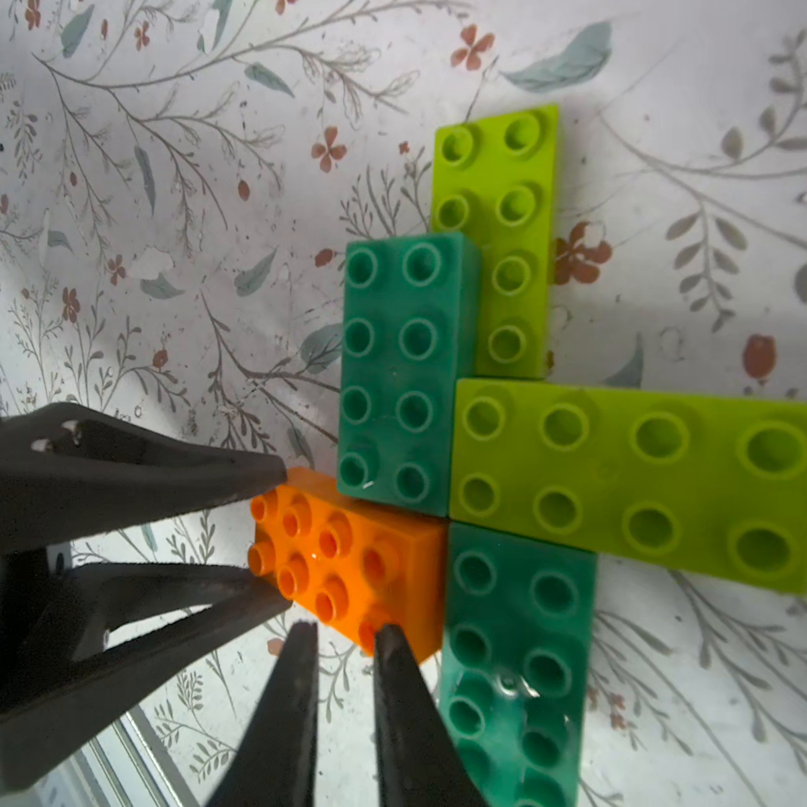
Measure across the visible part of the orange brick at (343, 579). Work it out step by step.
Physical span ~ 3.4 cm
Edges: (327, 624), (372, 503)
Span in pixels = sqrt((372 - 327)**2 + (624 - 503)**2) = 129 px
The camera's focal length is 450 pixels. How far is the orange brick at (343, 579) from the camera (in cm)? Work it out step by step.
Distance = focal length * physical span / span in pixels = 450 * 3.4 / 129 = 11.9 cm
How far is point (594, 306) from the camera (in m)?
0.125
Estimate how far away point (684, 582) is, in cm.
11.7
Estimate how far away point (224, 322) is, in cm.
19.7
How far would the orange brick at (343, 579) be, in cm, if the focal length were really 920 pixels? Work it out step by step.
Distance = focal length * physical span / span in pixels = 920 * 3.4 / 129 = 24.2 cm
